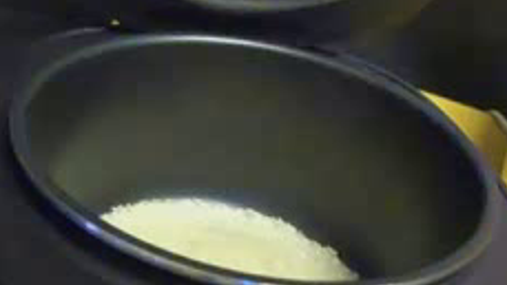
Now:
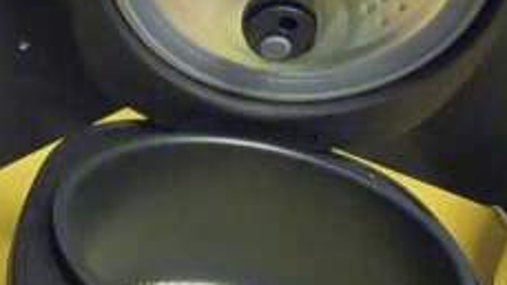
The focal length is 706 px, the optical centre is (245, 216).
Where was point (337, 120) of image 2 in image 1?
[326, 11]
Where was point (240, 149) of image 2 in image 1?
[219, 46]
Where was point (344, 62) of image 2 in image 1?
out of view
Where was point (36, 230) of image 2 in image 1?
out of view
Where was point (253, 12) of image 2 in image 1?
out of view
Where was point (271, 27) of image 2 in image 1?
out of view
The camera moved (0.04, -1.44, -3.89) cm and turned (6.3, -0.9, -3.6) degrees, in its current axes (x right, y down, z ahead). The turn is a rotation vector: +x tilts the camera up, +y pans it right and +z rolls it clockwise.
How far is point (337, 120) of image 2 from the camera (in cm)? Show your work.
In image 1: (326, 11)
Lens distortion: too large to triangulate
Depth ≈ 40.1 cm
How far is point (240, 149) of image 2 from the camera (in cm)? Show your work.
In image 1: (219, 46)
Lens distortion: too large to triangulate
Depth ≈ 39.4 cm
